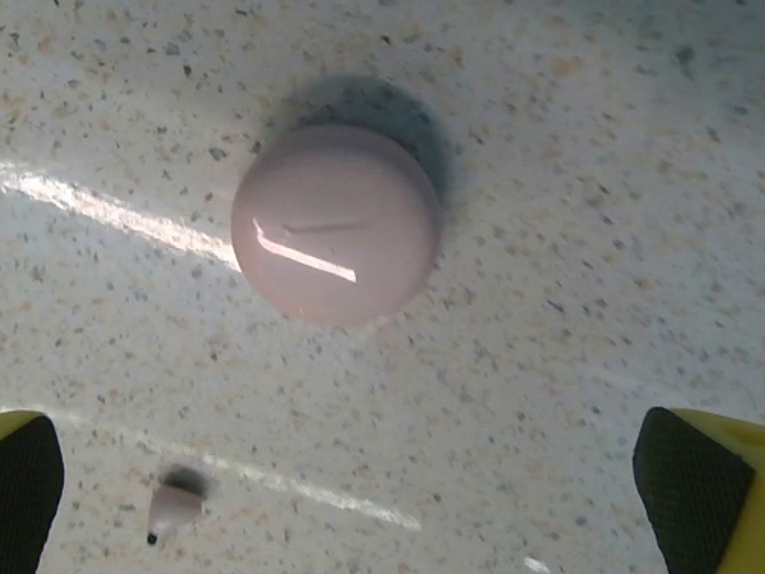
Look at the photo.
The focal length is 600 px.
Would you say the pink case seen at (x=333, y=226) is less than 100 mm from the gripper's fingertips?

yes

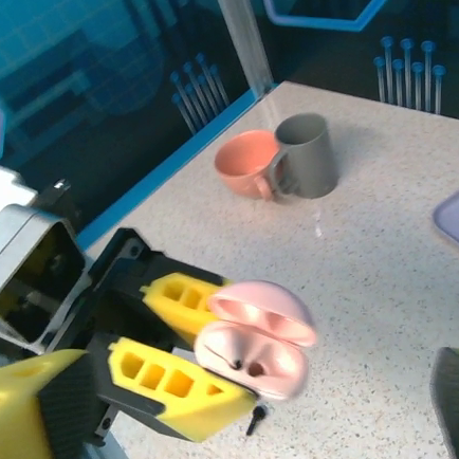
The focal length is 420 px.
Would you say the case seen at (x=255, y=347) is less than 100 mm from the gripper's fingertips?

yes

